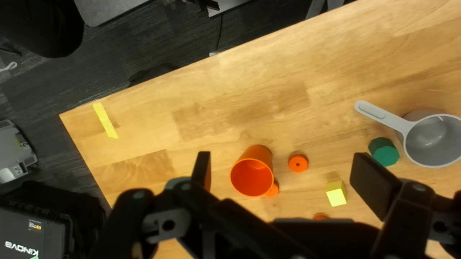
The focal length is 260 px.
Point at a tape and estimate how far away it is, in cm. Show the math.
Pixel: (104, 120)
Endpoints: (96, 103), (114, 138)
Apparent size = sqrt((114 - 96)**2 + (138 - 103)**2) = 39 px
Physical size ~ 8.6 cm
Distance from the camera = focal length * physical size / apparent size = 260 * 8.6 / 39 = 57.3 cm
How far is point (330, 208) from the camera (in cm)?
53.5
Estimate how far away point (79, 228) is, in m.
1.510
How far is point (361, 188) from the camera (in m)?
0.149
